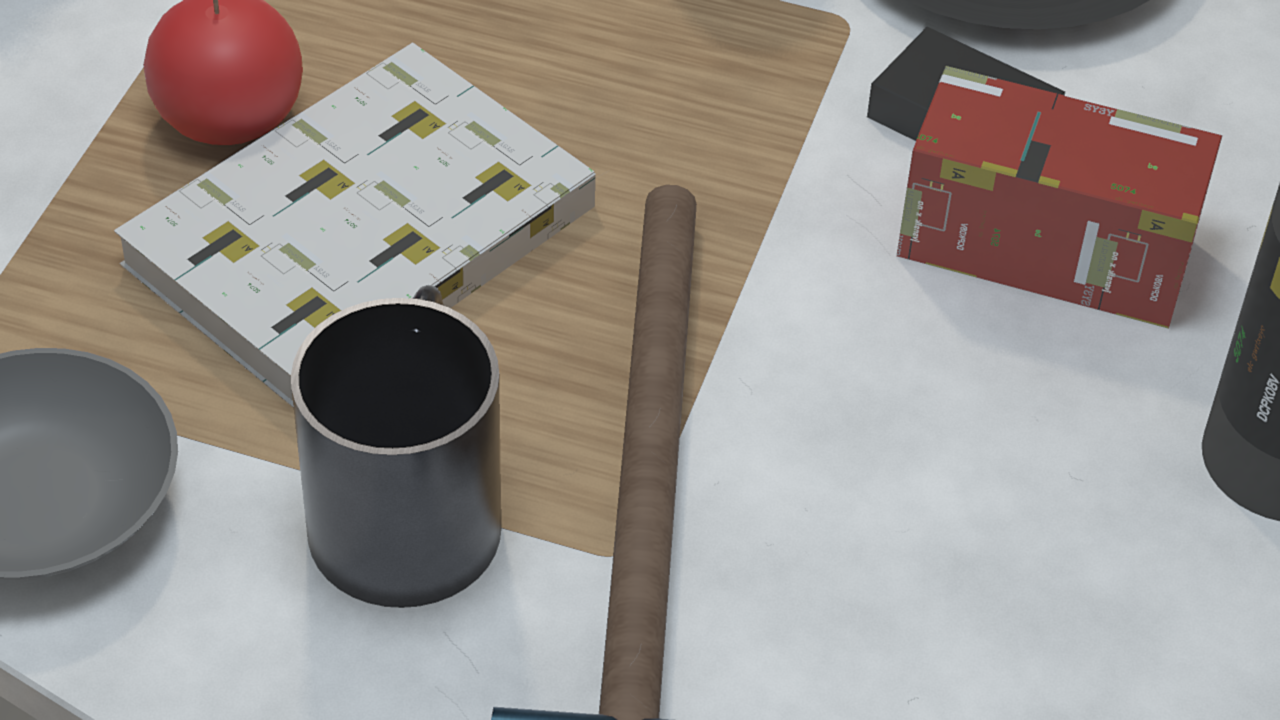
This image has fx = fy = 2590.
### Tell me how far into the scene the book at (355, 212) sits, measured from the camera. In feet, please. Tell me briefly.
The book at (355, 212) sits about 4.1 ft away.

### What distance is the mug at (399, 497) from the camera at in feet? Tell me briefly.
Depth: 3.5 ft.

### Given 3 ft, is the box at (1056, 195) nearer the camera than that? (yes/no)
no

### For the log: distance between the mug at (399, 497) and the book at (355, 212) in feet? Tell me briefly.
Roughly 0.7 ft in a straight line.

